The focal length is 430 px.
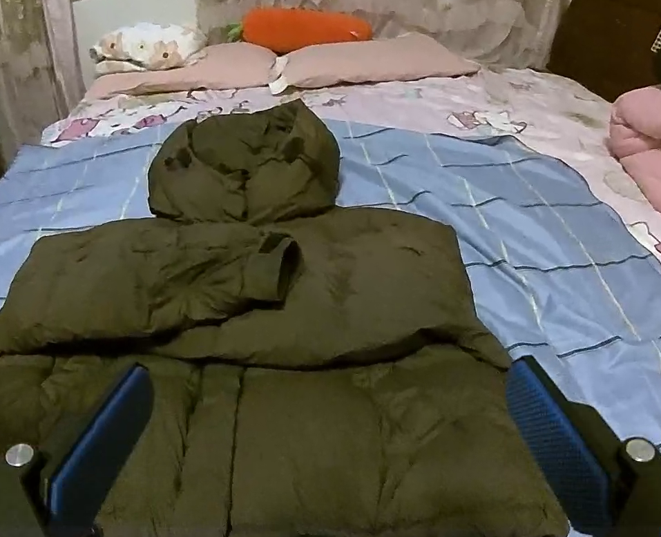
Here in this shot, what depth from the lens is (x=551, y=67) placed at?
1.65m

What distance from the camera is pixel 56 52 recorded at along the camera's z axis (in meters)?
1.36

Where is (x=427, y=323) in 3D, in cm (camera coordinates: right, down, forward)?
(9.6, 5.5, 41.7)

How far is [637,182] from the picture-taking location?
0.77 metres

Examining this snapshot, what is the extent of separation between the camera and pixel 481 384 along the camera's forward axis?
14.64 inches

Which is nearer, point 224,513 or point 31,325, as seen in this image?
point 224,513

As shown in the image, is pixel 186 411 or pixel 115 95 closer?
pixel 186 411

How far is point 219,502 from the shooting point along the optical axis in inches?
11.30

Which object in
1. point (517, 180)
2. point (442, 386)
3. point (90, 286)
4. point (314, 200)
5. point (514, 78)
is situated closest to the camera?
point (442, 386)

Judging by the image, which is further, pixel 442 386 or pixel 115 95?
pixel 115 95

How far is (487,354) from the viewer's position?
400 mm

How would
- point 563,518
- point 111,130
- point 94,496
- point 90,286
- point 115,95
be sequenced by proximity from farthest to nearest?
1. point 115,95
2. point 111,130
3. point 90,286
4. point 563,518
5. point 94,496

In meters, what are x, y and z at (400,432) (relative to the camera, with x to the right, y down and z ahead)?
(0.058, 0.139, 0.338)

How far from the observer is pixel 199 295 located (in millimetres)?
416

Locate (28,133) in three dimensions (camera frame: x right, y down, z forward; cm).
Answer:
(-139.4, -59.5, 152.1)

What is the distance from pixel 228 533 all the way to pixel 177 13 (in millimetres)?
1791

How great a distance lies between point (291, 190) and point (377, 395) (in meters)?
0.34

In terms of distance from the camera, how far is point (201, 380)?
403mm

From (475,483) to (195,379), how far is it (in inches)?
10.95

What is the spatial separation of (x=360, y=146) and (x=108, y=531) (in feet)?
2.65

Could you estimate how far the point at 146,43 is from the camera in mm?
1182

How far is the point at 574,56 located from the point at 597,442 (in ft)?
6.59

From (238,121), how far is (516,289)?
1.797 ft
